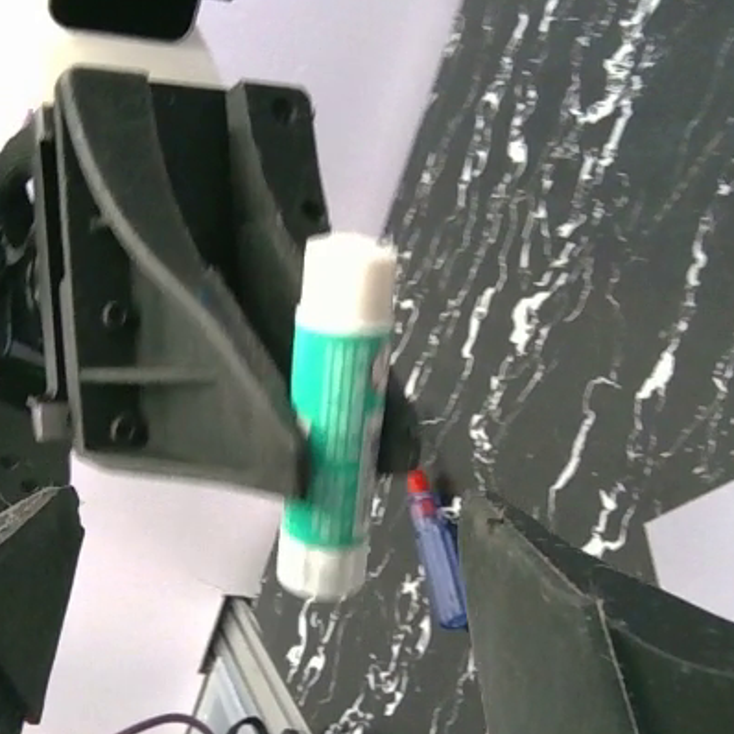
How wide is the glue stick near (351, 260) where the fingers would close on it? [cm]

approximately 1.6 cm

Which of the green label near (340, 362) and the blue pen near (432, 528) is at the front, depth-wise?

the green label

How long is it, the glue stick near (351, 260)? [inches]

approximately 2.9 in

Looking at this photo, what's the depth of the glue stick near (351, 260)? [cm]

approximately 14.8 cm

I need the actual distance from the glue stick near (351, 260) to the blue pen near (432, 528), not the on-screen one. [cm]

approximately 40.5 cm

